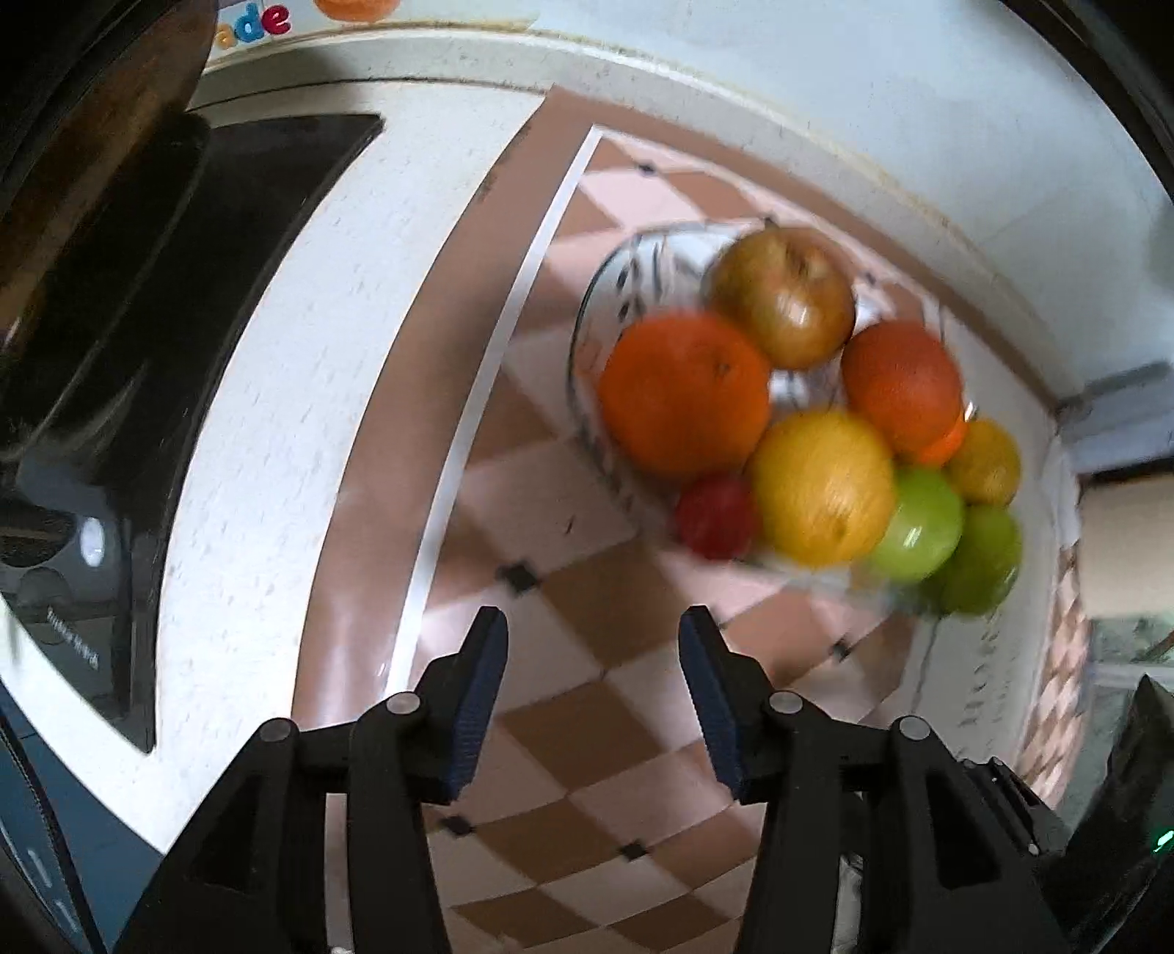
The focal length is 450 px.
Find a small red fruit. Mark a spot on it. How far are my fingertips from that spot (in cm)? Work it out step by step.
Where the fingertips would meet: at (588, 615), depth ≈ 13.1 cm
Small red fruit: at (715, 517), depth ≈ 14.1 cm
Ahead = object depth − fingertip depth = 14.1 − 13.1 = 1.0 cm
Right of the fingertips ≈ 4.1 cm
Down from the fingertips ≈ -2.8 cm
Straight-line distance = √(ahead² + right² + down²) = √(1.0² + 4.1² + (-2.8)²) = 5.1 cm
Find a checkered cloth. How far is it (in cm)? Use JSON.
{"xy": [587, 771], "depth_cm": 17.0}
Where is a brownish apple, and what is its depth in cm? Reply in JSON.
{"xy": [784, 293], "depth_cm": 14.6}
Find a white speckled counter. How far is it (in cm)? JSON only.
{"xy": [257, 441], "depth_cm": 16.2}
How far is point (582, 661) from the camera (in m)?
0.177
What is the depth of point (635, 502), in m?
0.160
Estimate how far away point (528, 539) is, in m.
0.179
